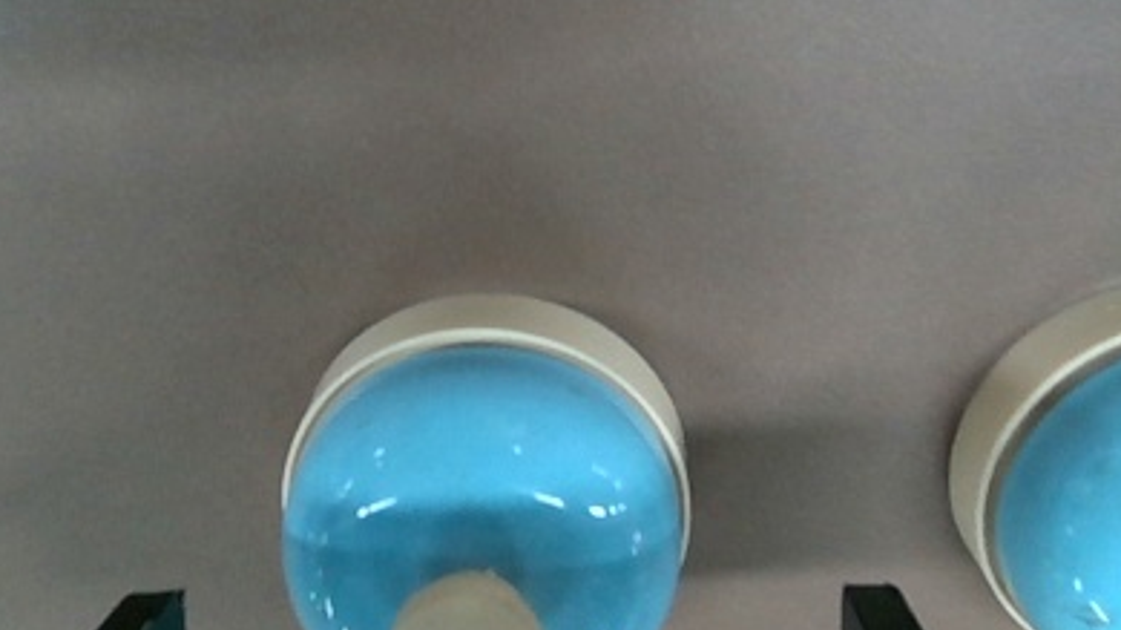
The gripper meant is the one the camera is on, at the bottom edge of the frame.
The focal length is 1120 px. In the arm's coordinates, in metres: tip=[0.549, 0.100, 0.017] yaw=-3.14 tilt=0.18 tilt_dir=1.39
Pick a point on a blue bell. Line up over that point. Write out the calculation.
Blue bell: at (487, 550)
Going straight down, the gripper lands at: (514, 608)
Offset right in the image ≈ -0.001 m
Offset up in the image ≈ 0.021 m
Image right, in the arm's axes = (cos(yaw), sin(yaw)) = (cos(-3.14), sin(-3.14)) = (-1.000, -0.002)
Image up, in the arm's axes = (-sin(yaw), cos(yaw)) = (0.002, -1.000)
Move = offset right * image right + offset up * image up = -0.001 * (-1.000, -0.002) + 0.021 * (0.002, -1.000) = (0.001, -0.021) m
Goal = tip + move = (0.549, 0.100) + (0.001, -0.021) = (0.550, 0.079) m
Length of the move = sqrt(0.001^2 + (-0.021)^2) = 0.021 m
Lined up before the move (within 0.02 m)? 0.021 >= 0.02, so no
